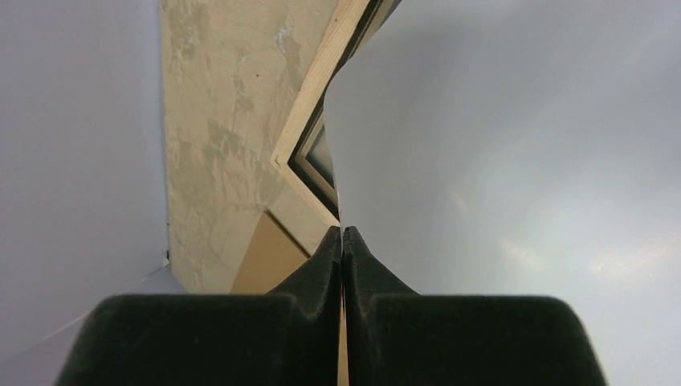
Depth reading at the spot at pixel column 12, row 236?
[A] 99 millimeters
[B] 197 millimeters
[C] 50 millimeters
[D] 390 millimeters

[D] 390 millimeters

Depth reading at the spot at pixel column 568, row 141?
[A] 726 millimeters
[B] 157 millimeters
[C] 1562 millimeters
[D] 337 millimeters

[B] 157 millimeters

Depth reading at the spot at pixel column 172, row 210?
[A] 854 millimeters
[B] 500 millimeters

[B] 500 millimeters

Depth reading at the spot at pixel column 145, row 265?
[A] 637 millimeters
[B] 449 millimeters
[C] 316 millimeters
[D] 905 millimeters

[A] 637 millimeters

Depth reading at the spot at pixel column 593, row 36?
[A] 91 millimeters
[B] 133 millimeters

[B] 133 millimeters

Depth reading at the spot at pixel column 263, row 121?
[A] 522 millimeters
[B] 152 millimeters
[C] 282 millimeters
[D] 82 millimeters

[C] 282 millimeters

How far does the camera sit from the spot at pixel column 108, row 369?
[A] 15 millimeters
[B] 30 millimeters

[B] 30 millimeters

